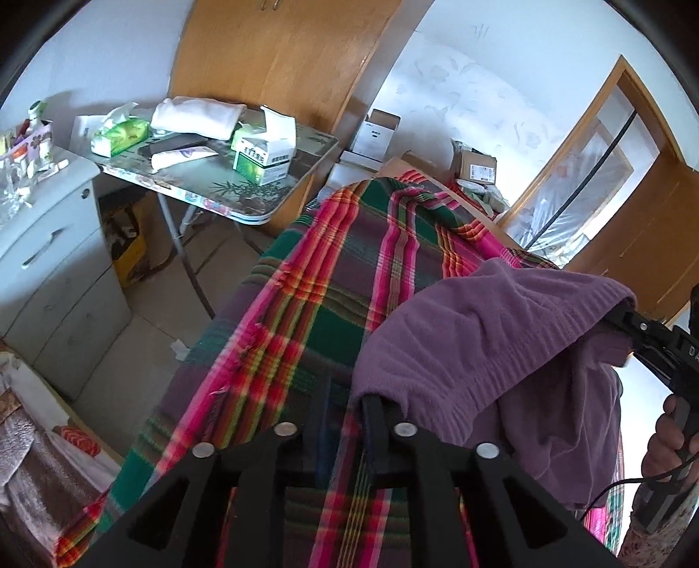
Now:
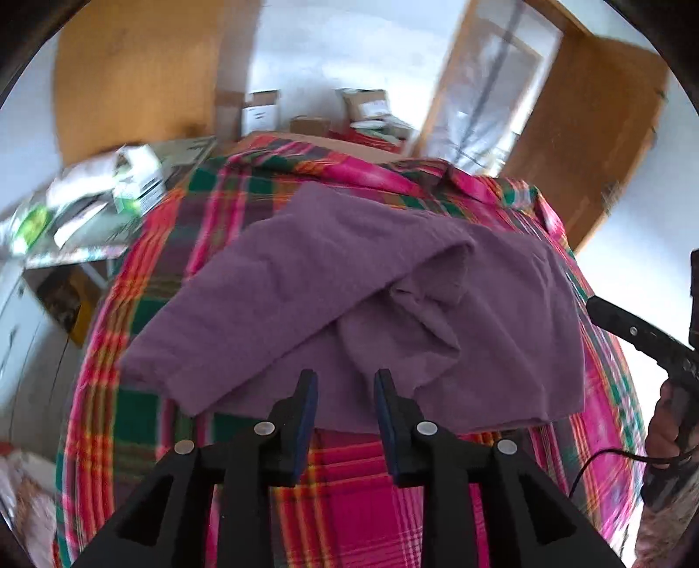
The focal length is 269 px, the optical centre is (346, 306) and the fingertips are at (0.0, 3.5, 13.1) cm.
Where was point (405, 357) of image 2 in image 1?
[541, 440]
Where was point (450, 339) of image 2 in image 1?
[579, 423]
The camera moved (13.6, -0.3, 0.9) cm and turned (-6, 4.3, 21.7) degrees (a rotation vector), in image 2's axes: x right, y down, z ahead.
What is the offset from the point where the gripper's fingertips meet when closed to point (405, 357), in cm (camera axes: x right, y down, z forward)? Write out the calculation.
Same point in image 1: (541, 440)
Lens distortion: too large to triangulate
Depth by eye ≈ 17.4 cm
Right of the camera = (x - centre x) · depth / focal length = (405 - 346) · 17.4 / 269 = 3.8 cm
Down from the camera = (y - centre y) · depth / focal length = (357 - 306) · 17.4 / 269 = 3.3 cm
From the fingertips = (right, down, depth) - fingertips = (3.8, 3.3, 17.4) - (0.0, 3.5, 13.1) = (3.8, -0.2, 4.3) cm
Between the fingers? no
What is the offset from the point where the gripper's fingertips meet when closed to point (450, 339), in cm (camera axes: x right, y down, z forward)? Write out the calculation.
Same point in image 1: (579, 423)
Lens distortion: too large to triangulate
Depth by eye ≈ 17.9 cm
Right of the camera ≈ 7.3 cm
Down from the camera ≈ 2.3 cm
From the fingertips = (right, down, depth) - fingertips = (7.3, 2.3, 17.9) - (0.0, 3.5, 13.1) = (7.3, -1.2, 4.8) cm
Between the fingers? no
